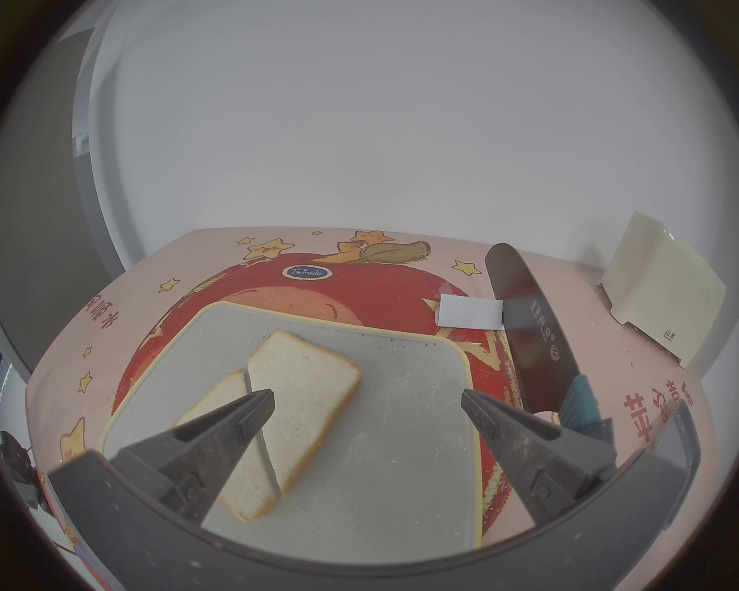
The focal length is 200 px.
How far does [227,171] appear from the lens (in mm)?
341

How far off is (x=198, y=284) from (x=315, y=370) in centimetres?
23.1

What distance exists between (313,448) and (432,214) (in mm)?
368

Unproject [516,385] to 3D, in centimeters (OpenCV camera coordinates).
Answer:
(11.2, 6.8, 12.1)

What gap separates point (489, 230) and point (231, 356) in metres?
0.424

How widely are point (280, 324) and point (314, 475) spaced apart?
0.402 feet

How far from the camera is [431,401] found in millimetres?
116

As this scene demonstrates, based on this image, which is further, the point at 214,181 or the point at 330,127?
the point at 214,181

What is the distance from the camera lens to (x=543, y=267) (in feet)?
0.929

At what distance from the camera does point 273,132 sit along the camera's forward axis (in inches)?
11.36

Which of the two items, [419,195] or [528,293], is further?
[419,195]

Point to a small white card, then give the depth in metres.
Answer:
(470, 311), 0.164 metres

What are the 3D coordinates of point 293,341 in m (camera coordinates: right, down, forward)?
(-0.055, 0.034, 0.142)

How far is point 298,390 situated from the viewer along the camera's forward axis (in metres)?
0.116

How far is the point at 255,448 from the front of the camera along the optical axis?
0.084 metres

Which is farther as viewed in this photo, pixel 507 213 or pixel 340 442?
pixel 507 213

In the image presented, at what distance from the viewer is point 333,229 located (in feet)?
1.233

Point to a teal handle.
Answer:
(579,404)

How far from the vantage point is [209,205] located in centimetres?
39.5
